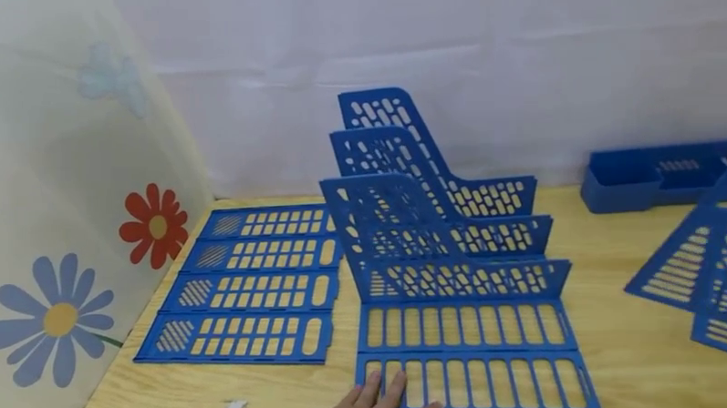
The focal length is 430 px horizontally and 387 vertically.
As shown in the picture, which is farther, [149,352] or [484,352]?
[149,352]

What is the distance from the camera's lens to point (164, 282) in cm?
66.5

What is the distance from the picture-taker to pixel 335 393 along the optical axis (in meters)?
0.485

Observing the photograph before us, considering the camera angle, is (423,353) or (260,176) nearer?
(423,353)

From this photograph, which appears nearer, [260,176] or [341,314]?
[341,314]

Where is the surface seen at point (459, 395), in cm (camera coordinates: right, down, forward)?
(10.4, 23.0, 45.8)

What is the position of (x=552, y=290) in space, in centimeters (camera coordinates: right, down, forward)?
(23.2, 11.8, 52.6)

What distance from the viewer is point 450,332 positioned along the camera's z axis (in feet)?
1.716

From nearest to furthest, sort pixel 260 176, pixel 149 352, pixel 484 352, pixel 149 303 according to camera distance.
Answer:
pixel 484 352, pixel 149 352, pixel 149 303, pixel 260 176

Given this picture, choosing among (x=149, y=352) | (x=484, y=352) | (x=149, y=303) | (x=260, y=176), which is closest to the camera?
(x=484, y=352)

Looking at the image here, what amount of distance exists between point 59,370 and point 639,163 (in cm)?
80.1

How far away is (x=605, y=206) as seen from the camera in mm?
619

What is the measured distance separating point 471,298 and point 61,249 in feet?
1.683

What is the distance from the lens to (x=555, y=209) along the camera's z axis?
2.232 ft

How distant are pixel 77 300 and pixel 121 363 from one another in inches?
4.40

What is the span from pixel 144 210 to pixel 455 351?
0.502 meters

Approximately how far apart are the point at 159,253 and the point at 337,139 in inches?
15.97

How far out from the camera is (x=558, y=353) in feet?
1.565

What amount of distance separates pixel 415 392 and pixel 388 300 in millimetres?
139

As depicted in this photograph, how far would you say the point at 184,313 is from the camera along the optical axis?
609mm

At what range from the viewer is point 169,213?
70.4cm

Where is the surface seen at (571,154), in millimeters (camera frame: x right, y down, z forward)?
(314, -82, 658)

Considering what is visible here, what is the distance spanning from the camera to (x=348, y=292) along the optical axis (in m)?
0.594
